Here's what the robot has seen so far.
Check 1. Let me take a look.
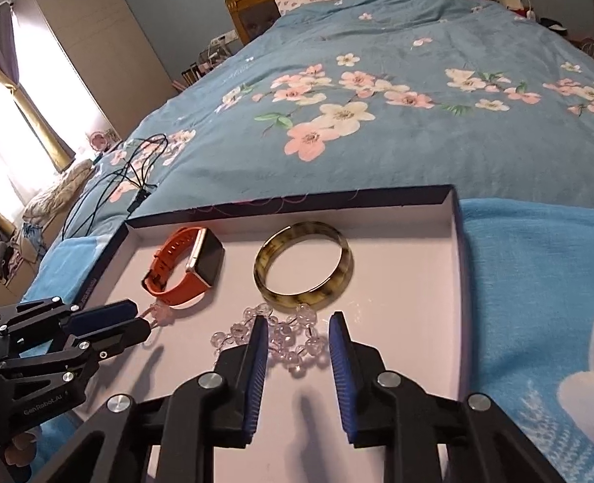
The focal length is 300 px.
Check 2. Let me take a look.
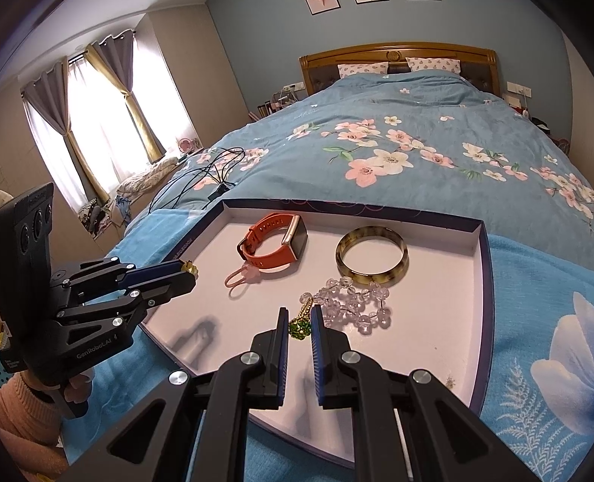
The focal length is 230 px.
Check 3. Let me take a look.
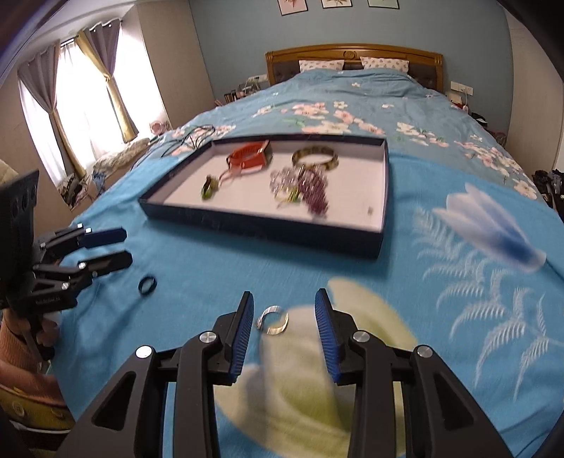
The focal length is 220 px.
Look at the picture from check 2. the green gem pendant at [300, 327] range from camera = 123 millimeters
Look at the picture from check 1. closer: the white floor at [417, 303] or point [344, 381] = Point [344, 381]
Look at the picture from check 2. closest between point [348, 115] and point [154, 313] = Point [154, 313]
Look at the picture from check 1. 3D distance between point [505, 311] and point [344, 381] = 99 millimeters
